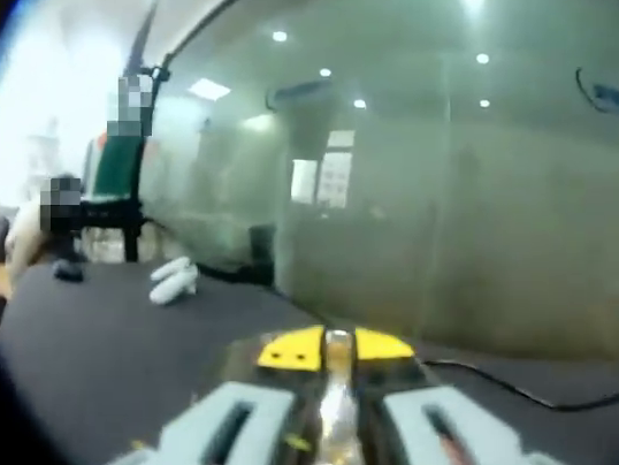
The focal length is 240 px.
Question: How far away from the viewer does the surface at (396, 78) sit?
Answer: I'd say 0.417 meters.

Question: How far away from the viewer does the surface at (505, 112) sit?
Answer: I'd say 0.285 meters.

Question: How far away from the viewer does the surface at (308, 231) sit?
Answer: I'd say 0.599 meters.

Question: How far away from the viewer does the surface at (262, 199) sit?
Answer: I'd say 0.701 meters.

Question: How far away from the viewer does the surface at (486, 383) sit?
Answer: I'd say 0.227 meters.

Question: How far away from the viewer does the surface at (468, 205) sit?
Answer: I'd say 0.354 meters.

